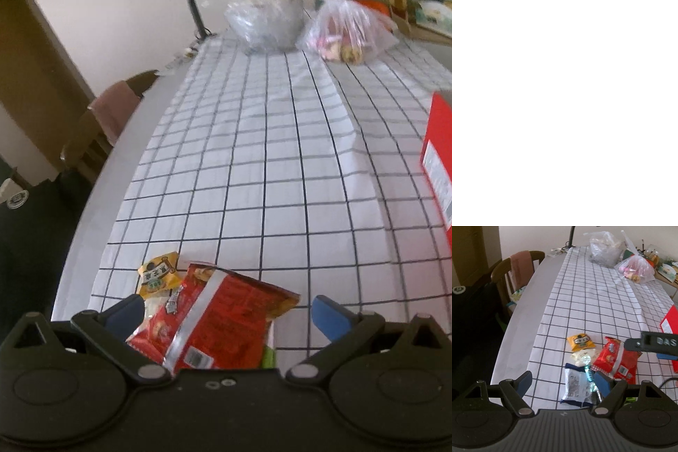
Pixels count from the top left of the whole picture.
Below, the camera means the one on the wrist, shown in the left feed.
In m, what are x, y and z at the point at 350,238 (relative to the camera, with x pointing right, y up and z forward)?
(0.122, -0.012, 0.234)

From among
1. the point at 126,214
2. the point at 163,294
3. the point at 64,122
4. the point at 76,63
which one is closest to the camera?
the point at 163,294

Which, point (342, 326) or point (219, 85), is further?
point (219, 85)

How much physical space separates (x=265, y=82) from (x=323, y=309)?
479 millimetres

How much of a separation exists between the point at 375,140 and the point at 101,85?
3.843 feet

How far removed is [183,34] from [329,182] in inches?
36.02

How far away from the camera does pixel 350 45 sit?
398mm

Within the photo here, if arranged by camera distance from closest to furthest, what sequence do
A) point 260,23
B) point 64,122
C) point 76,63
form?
point 260,23 < point 76,63 < point 64,122

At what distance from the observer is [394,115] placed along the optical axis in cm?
31.3

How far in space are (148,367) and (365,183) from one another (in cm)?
28.1

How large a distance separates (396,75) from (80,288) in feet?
2.194

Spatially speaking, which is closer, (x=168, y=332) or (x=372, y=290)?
(x=168, y=332)

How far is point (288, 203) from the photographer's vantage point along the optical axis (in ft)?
0.921

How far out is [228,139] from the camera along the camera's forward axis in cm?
37.9

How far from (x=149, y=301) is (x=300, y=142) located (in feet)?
0.893

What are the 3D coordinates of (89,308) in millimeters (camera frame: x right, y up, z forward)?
(-172, -102, 283)

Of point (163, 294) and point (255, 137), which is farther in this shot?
point (255, 137)

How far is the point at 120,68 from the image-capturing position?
91.8 cm

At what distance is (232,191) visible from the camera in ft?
1.035

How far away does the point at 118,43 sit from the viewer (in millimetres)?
811

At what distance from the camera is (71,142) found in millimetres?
602

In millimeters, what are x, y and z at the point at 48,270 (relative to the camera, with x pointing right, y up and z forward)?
(-442, -107, 531)

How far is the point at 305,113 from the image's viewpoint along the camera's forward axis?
1.196 feet
